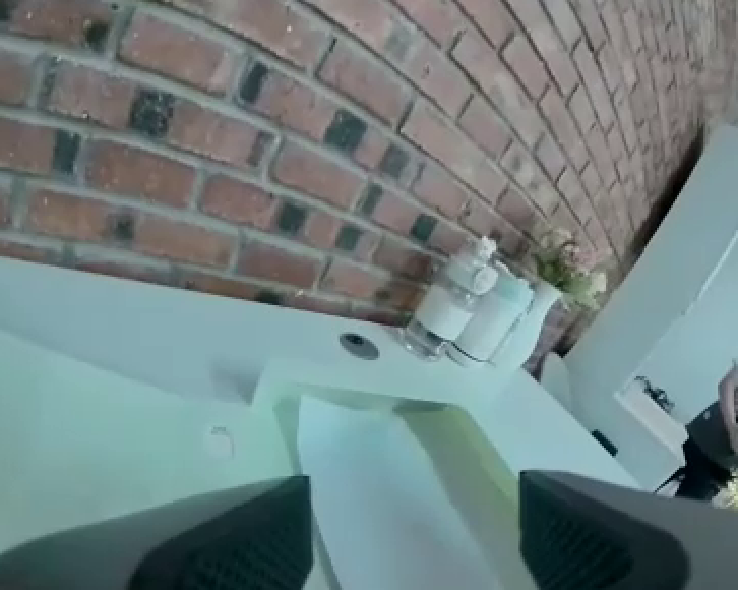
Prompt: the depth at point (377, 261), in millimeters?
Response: Somewhere near 458 millimeters.

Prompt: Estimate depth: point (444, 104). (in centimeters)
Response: Somewhere near 35.9 centimeters.

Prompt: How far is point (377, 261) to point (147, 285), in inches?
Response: Around 11.8 inches.

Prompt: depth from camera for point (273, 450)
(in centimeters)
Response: Close to 21.2 centimeters.

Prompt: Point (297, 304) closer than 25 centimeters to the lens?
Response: no

